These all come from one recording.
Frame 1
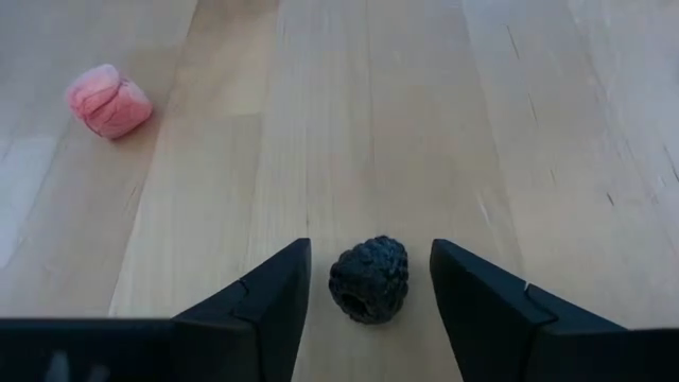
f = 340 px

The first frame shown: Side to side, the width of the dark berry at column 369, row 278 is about 0.9 in.
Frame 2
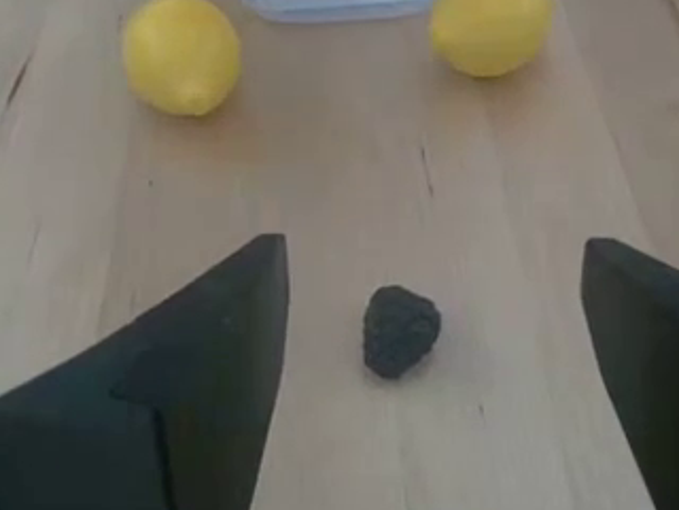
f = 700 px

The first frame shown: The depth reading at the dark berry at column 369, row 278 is 3.9 in.
